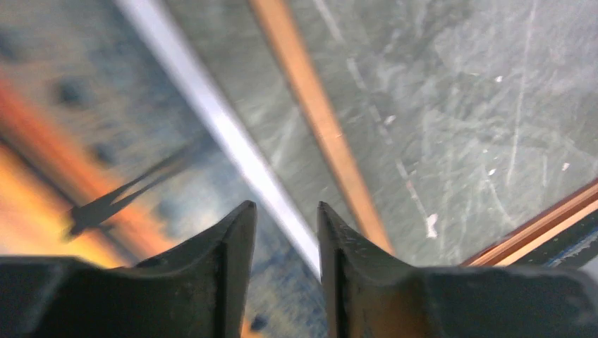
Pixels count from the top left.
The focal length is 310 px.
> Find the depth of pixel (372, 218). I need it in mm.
Approx. 289 mm
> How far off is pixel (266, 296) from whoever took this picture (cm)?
Approx. 28.4 cm
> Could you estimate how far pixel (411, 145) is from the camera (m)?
Approx. 0.270 m
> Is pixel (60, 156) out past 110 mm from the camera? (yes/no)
Yes
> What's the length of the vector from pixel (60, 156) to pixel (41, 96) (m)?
Approx. 0.038 m
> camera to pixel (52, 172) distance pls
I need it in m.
Approx. 0.197 m
